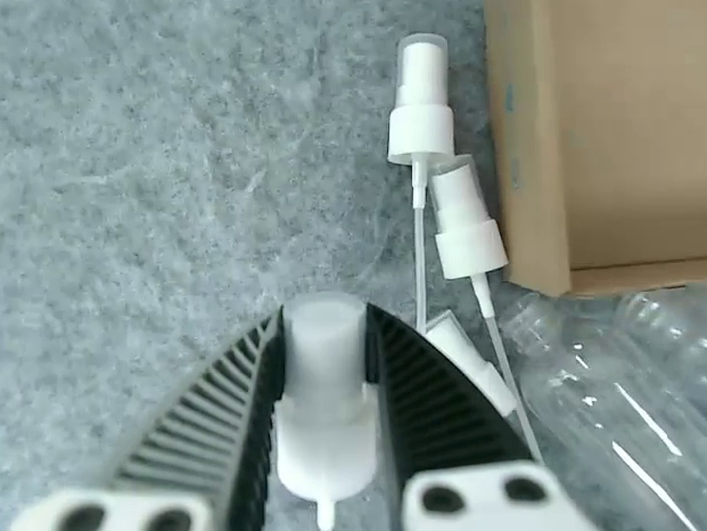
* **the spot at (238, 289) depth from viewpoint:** 19.0 centimetres
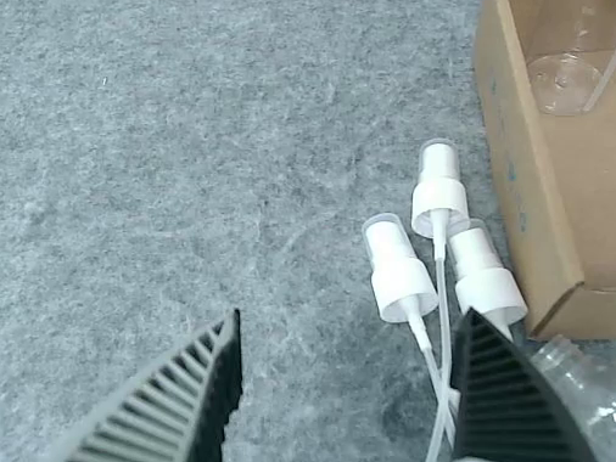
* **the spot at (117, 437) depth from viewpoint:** 8.7 centimetres
